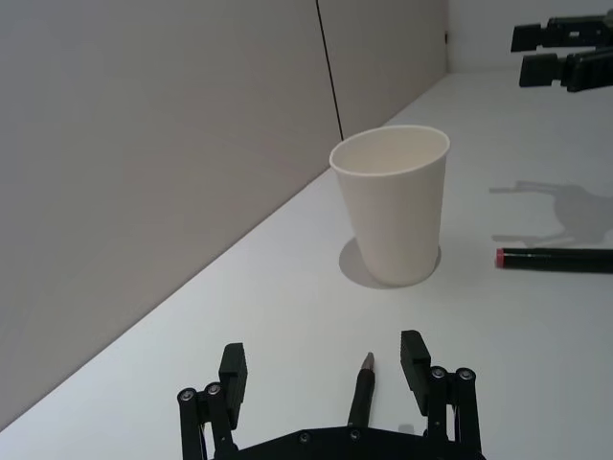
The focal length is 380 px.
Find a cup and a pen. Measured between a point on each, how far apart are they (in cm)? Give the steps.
Cup: at (407, 211), depth: about 27.1 cm
Pen: at (365, 383), depth: about 24.0 cm
Offset across the image: about 11.6 cm
Depth offset = 27.1 - 24.0 = 3.1 cm
Total distance = sqrt(offset across the image^2 + depth offset^2) = sqrt(11.6^2 + 3.1^2) = 12.0 cm
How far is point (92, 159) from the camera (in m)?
0.301
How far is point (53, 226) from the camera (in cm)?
28.8
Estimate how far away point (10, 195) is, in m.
0.263
